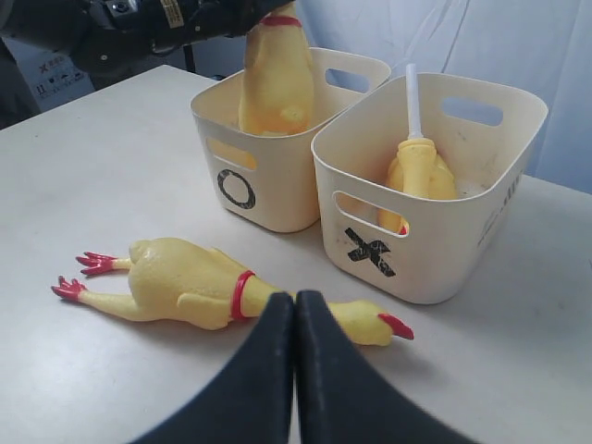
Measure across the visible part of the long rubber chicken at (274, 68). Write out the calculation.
Real size ≈ 7.4 cm
Edge pixels: (244, 68), (311, 68)
Size in pixels = 311 - 244 = 67 px
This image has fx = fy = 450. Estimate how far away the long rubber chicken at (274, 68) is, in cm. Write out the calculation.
Distance = focal length × real size / size in pixels = 450 × 7.4 / 67 = 49.7 cm
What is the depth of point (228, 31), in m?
0.44
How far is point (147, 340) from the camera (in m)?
0.45
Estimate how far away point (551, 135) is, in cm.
69.7
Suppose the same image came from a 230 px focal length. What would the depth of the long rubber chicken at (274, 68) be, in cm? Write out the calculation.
Distance = focal length × real size / size in pixels = 230 × 7.4 / 67 = 25.4 cm
